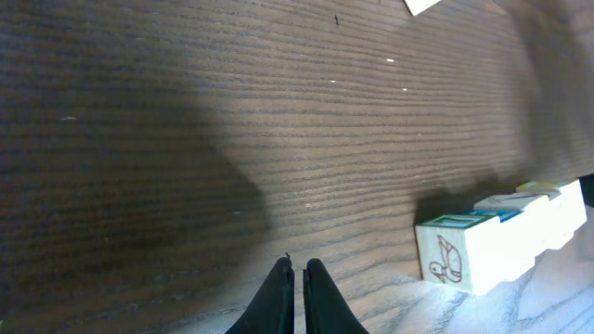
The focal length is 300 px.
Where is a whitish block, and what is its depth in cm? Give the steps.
Pixel: (455, 237)
Edges: (456, 216), (461, 289)
Size in pixels = √((461 − 456)² + (289 − 216)²) = 73 px
True size ≈ 3.7 cm
Depth = focal length × true size ÷ size in pixels = 300 × 3.7 ÷ 73 = 15.2 cm
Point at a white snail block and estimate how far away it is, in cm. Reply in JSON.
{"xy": [529, 231], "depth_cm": 16.6}
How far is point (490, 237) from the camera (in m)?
0.147
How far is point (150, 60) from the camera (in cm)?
9.9
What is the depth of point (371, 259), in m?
0.143
